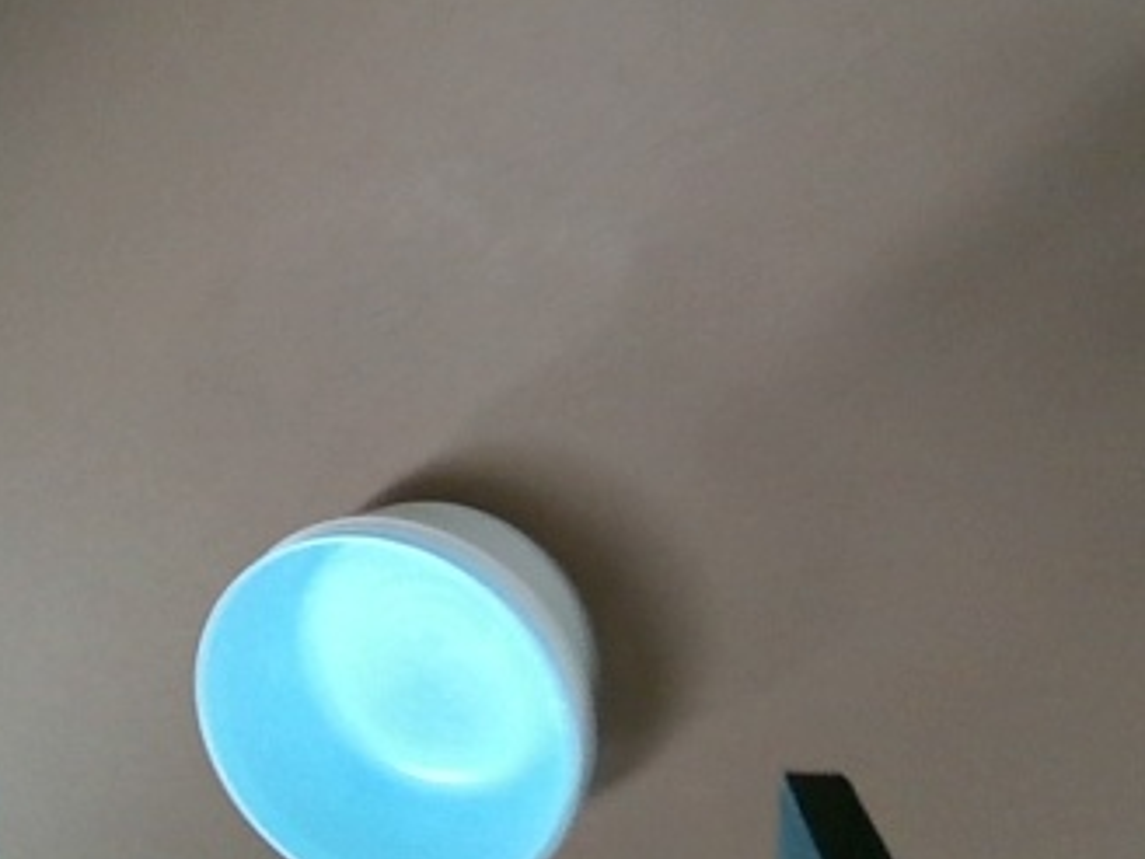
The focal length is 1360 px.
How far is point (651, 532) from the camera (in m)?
0.41
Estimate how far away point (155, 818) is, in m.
0.51
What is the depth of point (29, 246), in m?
0.47
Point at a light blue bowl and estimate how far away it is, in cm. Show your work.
Location: (396, 672)
Edge pixels: (200, 707), (591, 707)
Size in the image = 591 - 200 = 391 px
Physical size ≈ 12.4 cm
Distance from the camera = focal length × physical size / size in the image = 1360 × 12.4 / 391 = 43.1 cm
